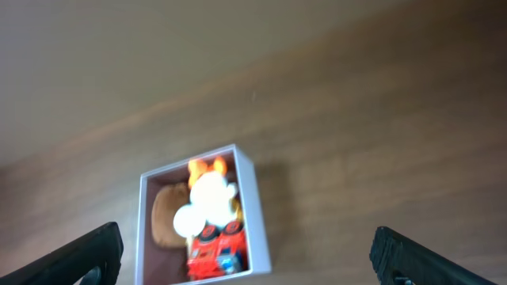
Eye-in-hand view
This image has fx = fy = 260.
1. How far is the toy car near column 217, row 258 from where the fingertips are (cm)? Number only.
30.4
